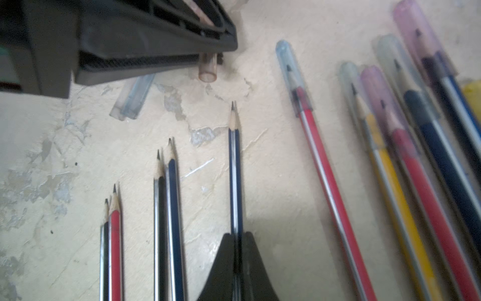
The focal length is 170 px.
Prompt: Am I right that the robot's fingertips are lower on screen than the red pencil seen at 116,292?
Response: No.

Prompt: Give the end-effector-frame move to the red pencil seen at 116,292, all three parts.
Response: Approximately 8.1 cm left, 4.1 cm down and 0.3 cm back.

